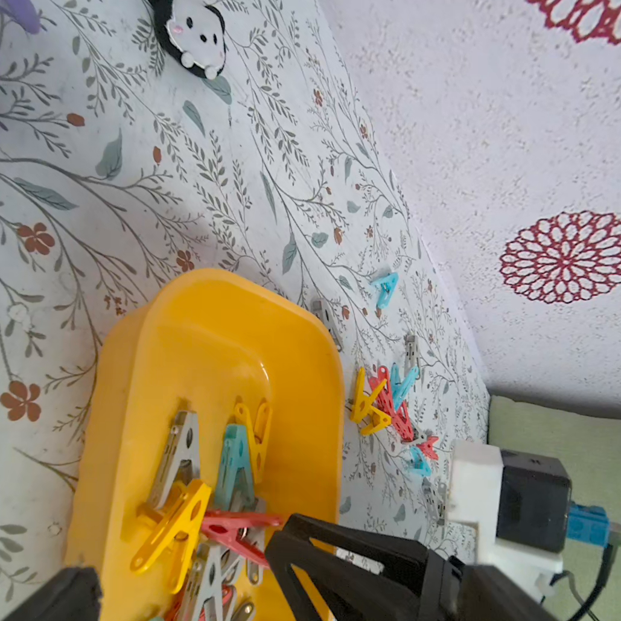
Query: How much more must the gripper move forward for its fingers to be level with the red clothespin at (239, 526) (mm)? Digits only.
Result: 124
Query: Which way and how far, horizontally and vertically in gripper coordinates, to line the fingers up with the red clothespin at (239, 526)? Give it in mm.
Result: left: 31, down: 119
